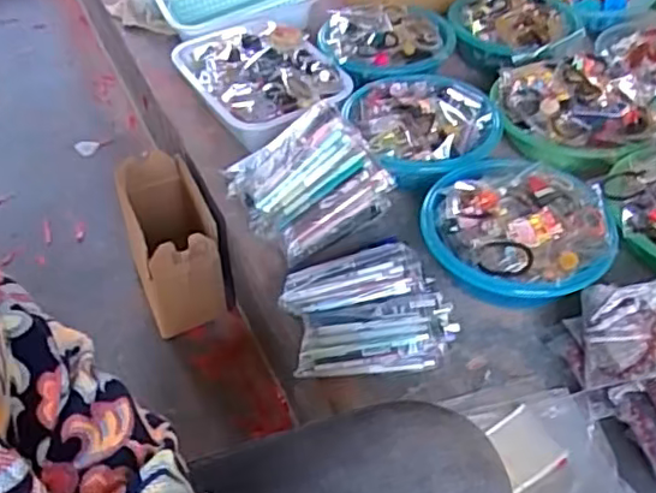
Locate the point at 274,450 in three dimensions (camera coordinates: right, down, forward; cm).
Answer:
(-3.6, 13.5, 46.8)

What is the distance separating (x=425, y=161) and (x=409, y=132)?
0.05 m

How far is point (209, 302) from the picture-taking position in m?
1.06

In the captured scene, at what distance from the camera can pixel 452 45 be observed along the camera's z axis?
3.740 ft

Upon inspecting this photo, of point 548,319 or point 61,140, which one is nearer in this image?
point 548,319

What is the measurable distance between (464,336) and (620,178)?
0.970 feet

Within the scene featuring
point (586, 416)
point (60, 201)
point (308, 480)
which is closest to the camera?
point (308, 480)

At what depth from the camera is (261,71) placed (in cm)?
109.5

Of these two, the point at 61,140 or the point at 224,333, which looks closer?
the point at 224,333

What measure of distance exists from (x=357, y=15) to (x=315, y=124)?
0.38 m

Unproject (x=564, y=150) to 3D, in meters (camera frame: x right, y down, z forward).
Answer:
(0.324, -0.132, 0.965)

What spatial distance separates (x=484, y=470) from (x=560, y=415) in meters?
0.33

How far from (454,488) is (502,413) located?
330mm

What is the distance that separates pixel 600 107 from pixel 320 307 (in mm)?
494

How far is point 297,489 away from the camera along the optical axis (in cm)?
42.9

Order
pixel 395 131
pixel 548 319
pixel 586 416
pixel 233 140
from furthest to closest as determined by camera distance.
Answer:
pixel 233 140 → pixel 395 131 → pixel 548 319 → pixel 586 416

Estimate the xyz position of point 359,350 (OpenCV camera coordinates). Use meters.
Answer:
(0.035, 0.114, 0.773)

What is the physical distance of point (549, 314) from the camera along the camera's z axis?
833 millimetres

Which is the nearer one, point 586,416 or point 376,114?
point 586,416

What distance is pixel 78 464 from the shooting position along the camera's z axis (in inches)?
11.72

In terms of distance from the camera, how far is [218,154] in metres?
1.08

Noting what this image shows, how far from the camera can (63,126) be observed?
1.46m

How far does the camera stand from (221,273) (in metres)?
1.05
